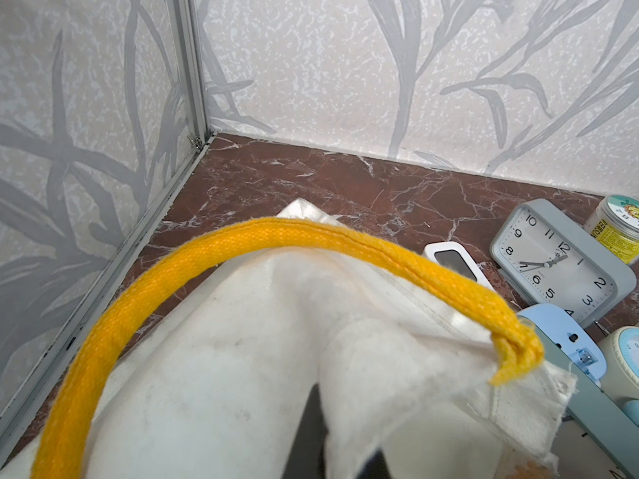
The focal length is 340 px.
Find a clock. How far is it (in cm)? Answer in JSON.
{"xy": [561, 269], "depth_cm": 43.3}
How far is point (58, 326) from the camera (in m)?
0.396
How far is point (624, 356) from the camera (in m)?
0.361
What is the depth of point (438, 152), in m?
0.685
